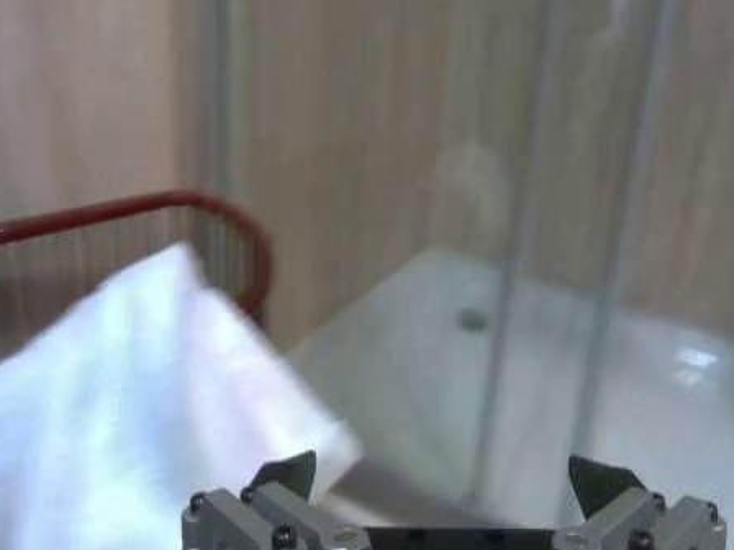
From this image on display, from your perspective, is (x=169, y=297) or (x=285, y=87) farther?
(x=285, y=87)

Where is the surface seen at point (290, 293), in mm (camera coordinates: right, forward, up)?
(-87, 641, -17)

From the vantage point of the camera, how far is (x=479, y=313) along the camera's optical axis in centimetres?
52.8

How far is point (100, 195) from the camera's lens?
563mm

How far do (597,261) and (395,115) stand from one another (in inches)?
8.75

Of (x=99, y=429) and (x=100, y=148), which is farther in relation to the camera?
(x=100, y=148)

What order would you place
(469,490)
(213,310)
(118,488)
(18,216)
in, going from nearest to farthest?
(118,488)
(213,310)
(18,216)
(469,490)

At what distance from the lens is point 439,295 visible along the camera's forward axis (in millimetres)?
547

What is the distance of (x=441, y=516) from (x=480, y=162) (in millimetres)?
295

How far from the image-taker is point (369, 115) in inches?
21.58

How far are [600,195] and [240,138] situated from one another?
1.287 feet

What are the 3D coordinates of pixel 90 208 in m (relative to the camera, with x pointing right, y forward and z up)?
(-0.255, 0.525, 0.046)

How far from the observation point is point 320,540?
12.8 cm

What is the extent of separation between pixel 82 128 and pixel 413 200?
0.320 m

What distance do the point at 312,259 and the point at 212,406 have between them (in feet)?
1.072

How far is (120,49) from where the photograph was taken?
555 millimetres

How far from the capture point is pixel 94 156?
0.551 meters

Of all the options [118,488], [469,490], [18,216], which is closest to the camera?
[118,488]

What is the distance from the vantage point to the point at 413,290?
562 mm

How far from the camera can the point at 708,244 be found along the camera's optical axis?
3.608 ft

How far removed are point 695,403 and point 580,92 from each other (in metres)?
0.798

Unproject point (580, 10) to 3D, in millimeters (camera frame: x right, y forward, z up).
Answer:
(183, 445, 170)

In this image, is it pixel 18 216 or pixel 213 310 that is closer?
pixel 213 310
